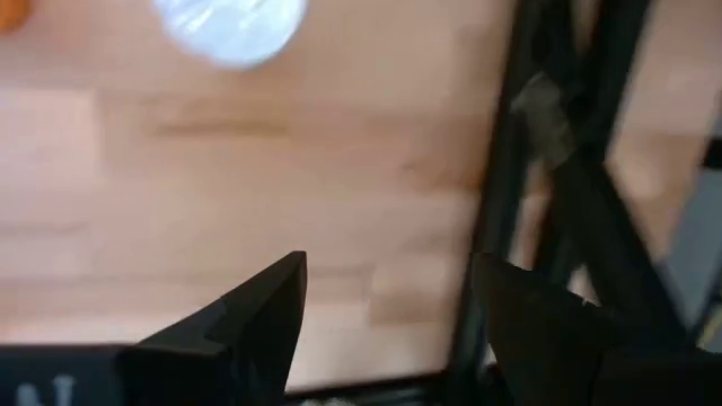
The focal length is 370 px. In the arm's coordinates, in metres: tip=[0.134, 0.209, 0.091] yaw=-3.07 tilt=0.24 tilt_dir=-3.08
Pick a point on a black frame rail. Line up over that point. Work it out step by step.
Black frame rail: pixel (504, 169)
Where the gripper would land: (336, 174)
Error right in the image ≈ 0.098 m
Error up in the image ≈ 0.000 m
Image right, in the arm's axes = (cos(yaw), sin(yaw)) = (cos(-3.07), sin(-3.07)) = (-0.997, -0.072)
Image up, in the arm's axes = (-sin(yaw), cos(yaw)) = (0.072, -0.997)
Move = error right × image right + error up × image up = 0.098 × (-0.997, -0.072) + 0.000 × (0.072, -0.997) = (-0.098, -0.007) m
Goal = tip + move = (0.134, 0.209) + (-0.098, -0.007) = (0.036, 0.202) m
Distance to move = √((-0.098)² + (-0.007)²) = 0.098 m
Lined up to begin with (within 0.02 m)? 0.098 ≥ 0.02, so no
